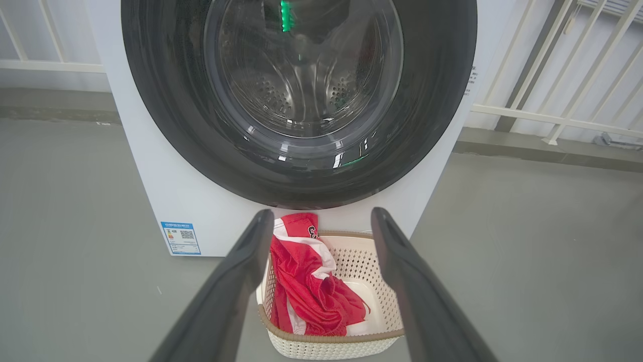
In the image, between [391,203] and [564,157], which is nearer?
[391,203]

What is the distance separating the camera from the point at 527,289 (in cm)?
70.7

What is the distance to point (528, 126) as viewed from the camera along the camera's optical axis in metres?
1.542

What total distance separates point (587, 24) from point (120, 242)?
231.3 centimetres

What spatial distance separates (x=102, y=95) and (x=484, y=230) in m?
1.951

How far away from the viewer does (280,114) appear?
1.473 feet

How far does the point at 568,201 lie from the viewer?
1153 millimetres

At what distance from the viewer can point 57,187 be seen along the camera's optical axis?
2.660ft

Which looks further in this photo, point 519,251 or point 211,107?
point 519,251

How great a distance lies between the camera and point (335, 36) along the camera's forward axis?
370 mm

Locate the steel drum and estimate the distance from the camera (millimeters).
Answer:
(301, 85), 421 millimeters

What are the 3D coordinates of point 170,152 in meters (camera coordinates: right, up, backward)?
(-0.293, 0.079, -0.453)

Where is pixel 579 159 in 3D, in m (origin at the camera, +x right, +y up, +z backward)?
(1.560, 0.210, -1.424)

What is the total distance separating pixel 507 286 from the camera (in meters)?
0.709

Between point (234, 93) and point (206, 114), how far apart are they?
0.063 metres

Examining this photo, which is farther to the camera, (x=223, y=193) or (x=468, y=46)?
(x=223, y=193)

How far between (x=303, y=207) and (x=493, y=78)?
1508 mm

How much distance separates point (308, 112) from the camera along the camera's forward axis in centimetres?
44.9
